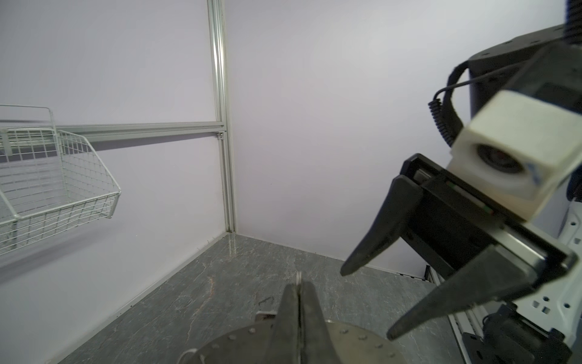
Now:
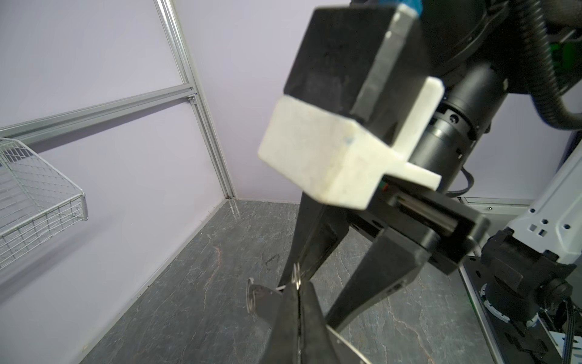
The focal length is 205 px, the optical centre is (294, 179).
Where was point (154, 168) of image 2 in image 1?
[171, 187]
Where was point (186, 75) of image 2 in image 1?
[221, 114]
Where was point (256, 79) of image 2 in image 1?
[280, 129]
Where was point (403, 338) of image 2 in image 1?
out of view
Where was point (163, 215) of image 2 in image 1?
[166, 234]
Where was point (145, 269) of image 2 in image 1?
[134, 287]
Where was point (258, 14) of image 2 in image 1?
[292, 81]
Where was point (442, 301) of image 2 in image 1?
out of view
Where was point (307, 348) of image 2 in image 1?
on the gripper
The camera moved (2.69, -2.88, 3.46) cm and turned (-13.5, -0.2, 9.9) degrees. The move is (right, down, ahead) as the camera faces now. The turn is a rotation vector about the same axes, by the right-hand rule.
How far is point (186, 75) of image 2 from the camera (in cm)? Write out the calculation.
Same point in image 1: (221, 114)
Lens distortion: small, but non-square pixels can throw off triangulation
Depth by eye ≈ 63.9 cm
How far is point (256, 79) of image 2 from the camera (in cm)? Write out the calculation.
Same point in image 1: (280, 129)
Lens distortion: small, but non-square pixels can throw off triangulation
Depth by eye ≈ 60.8 cm
